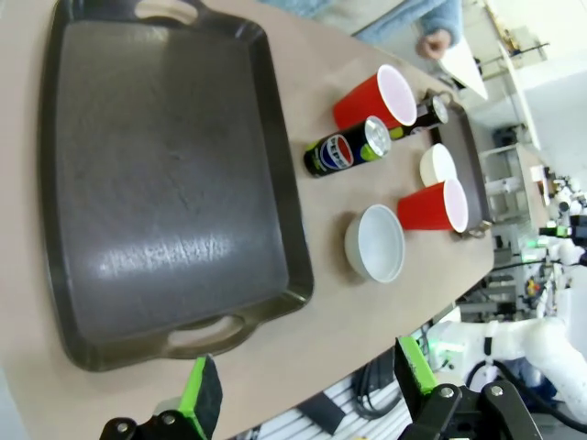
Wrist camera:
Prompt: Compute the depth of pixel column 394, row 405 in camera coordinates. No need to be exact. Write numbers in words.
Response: seven hundred forty-three millimetres

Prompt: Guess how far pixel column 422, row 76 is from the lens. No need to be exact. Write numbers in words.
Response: eight hundred thirteen millimetres

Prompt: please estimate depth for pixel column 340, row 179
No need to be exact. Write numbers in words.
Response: five hundred ten millimetres

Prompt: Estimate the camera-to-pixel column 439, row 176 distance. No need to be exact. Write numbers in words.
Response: six hundred fifty-nine millimetres

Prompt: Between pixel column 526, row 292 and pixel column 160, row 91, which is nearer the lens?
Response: pixel column 160, row 91

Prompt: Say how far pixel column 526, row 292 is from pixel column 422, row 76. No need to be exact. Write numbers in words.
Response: two thousand seventy-nine millimetres

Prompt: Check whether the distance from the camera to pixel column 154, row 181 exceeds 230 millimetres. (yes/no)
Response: yes

